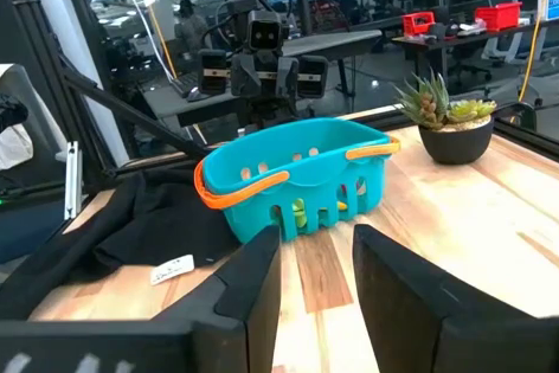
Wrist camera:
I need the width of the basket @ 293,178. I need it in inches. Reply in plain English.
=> Edge to edge, the basket @ 293,178 spans 8.5 inches.
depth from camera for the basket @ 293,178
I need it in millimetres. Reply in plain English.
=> From the lens, the basket @ 293,178 is about 397 millimetres away.
